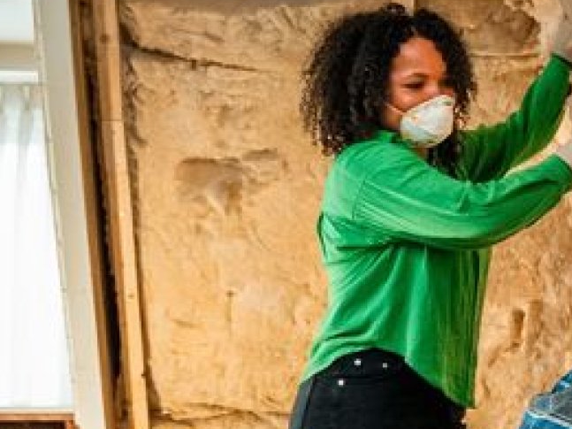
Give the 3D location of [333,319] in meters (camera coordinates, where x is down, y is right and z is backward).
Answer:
(0.17, 0.08, -2.73)

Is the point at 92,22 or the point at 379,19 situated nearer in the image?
the point at 379,19

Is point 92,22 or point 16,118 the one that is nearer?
point 92,22

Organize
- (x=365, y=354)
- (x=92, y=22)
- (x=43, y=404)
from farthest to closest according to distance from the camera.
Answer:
(x=43, y=404), (x=92, y=22), (x=365, y=354)

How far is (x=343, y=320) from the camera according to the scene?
2699 millimetres

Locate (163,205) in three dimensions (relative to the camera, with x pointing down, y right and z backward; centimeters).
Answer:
(-2, -27, -399)

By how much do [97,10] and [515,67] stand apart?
36.2 inches

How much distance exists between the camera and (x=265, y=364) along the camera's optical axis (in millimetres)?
4125

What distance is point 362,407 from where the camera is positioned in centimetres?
260

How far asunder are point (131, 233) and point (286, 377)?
0.51 meters

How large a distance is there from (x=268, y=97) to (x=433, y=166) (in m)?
1.18

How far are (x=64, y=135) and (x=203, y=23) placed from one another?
393mm

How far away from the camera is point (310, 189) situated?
3944 mm

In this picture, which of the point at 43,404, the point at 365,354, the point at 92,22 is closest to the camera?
the point at 365,354

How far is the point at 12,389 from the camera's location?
15.1 feet

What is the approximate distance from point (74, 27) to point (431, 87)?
47.5 inches

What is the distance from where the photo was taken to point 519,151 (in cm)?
300

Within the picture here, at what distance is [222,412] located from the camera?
13.8ft

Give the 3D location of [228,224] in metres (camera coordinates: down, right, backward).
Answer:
(0.02, -0.13, -3.99)

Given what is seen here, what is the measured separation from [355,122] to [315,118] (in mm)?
260

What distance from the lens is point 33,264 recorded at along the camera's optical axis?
4644 millimetres

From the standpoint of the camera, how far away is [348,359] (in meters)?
2.66

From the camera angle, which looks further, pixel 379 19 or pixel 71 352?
pixel 71 352
